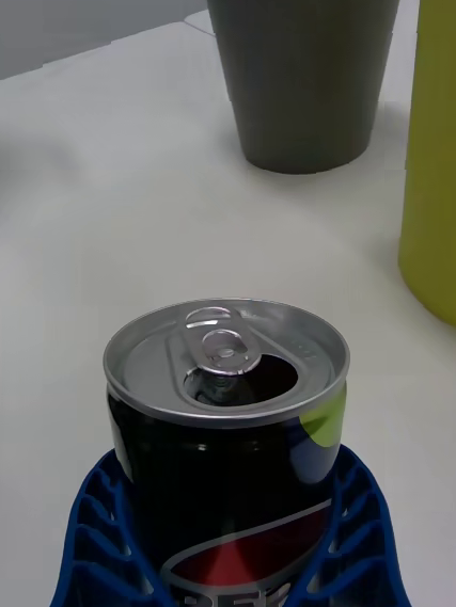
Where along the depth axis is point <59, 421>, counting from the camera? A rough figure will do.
12 in
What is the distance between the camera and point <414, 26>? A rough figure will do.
27 in
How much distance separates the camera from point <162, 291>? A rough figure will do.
15 in
